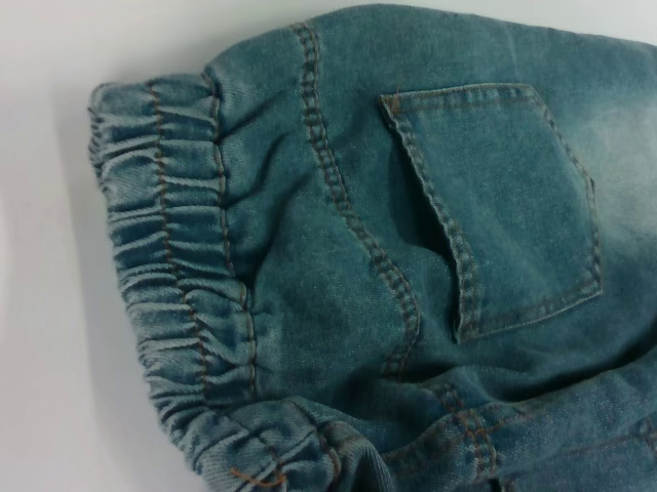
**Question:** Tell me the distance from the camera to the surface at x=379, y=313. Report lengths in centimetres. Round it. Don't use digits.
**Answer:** twenty-two centimetres

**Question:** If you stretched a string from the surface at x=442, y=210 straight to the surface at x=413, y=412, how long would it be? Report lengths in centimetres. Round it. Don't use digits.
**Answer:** nine centimetres

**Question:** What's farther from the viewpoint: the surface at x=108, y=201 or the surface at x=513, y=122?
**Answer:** the surface at x=513, y=122

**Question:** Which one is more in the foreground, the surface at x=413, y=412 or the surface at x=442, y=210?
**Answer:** the surface at x=413, y=412

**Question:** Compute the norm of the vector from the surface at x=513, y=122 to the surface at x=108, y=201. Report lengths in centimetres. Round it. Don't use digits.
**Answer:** twenty centimetres

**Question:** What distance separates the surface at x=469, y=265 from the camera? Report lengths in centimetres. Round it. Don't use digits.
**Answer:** twenty-six centimetres

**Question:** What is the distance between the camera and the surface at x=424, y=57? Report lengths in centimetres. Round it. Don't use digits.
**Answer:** twenty-eight centimetres

